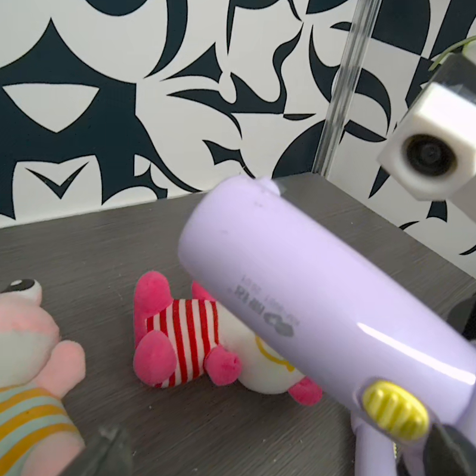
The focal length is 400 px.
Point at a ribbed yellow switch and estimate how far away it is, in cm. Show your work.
Position in the image: (397, 411)
Edges: (383, 429), (409, 393)
Span in the image = √((409 - 383)² + (429 - 393)²) = 44 px
Physical span ≈ 1.2 cm
Distance = focal length × physical span / span in the image = 400 × 1.2 / 44 = 10.9 cm
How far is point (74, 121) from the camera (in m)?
0.569
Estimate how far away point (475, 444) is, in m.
0.094
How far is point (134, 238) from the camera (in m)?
0.590
